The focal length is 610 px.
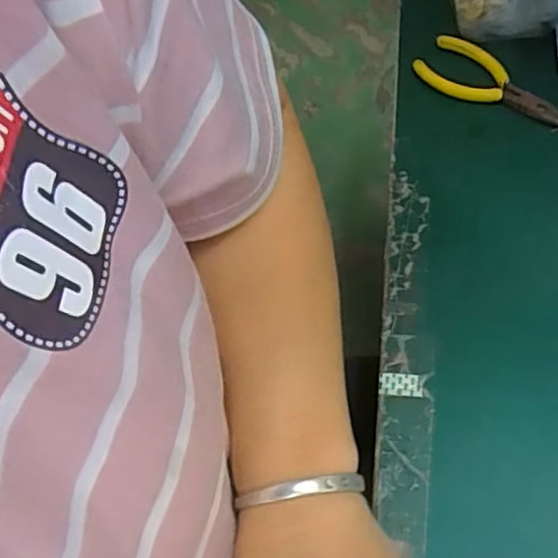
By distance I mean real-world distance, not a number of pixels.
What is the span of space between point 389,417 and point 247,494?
99mm

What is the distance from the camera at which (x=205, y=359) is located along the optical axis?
24.3 cm

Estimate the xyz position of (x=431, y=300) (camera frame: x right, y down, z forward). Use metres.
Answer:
(0.092, 0.013, 0.351)

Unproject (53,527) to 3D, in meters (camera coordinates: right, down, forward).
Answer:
(-0.058, 0.068, 0.176)

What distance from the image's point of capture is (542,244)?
14.19 inches

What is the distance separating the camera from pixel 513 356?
12.86 inches

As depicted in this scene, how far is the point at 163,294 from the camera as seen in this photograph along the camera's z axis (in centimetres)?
22.4

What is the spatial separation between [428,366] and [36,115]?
0.755 ft

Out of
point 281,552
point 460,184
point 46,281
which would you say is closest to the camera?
point 46,281

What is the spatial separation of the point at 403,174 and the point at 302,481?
23.0 centimetres

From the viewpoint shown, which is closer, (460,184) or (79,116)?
(79,116)

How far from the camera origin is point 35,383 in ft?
0.569

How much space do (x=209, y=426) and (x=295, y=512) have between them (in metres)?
0.050

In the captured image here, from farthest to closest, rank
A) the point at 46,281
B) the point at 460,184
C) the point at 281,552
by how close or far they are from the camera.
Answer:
the point at 460,184
the point at 281,552
the point at 46,281

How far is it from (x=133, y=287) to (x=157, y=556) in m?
0.089

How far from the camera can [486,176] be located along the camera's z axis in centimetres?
39.3

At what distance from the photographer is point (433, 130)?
1.390ft

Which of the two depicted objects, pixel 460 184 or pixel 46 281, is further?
pixel 460 184

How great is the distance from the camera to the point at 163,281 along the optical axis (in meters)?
0.224

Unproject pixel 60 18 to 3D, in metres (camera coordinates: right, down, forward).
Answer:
(-0.051, -0.064, 0.172)

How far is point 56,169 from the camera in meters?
0.183

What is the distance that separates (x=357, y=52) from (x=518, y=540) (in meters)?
1.528
